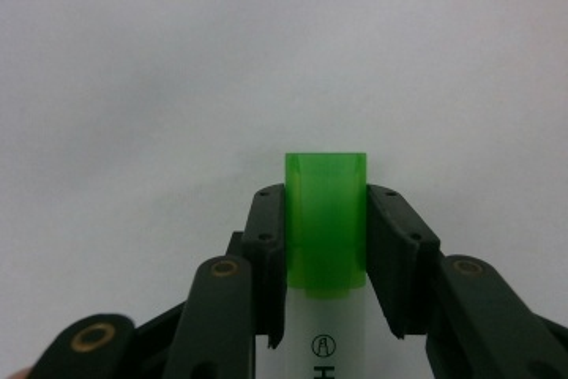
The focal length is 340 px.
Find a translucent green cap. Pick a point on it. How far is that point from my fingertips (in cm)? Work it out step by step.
Where the fingertips would meet: at (327, 209), depth ≈ 11.2 cm
Translucent green cap: at (325, 177), depth ≈ 9.1 cm
Ahead = object depth - fingertip depth = 9.1 - 11.2 = -2.1 cm
Right of the fingertips ≈ -0.3 cm
Down from the fingertips ≈ -1.0 cm
Straight-line distance = sqrt(ahead^2 + right^2 + down^2) = sqrt((-2.1)^2 + (-0.3)^2 + (-1.0)^2) = 2.3 cm
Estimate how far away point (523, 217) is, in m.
0.126
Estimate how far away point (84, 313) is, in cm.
12.4
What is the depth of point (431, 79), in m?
0.128
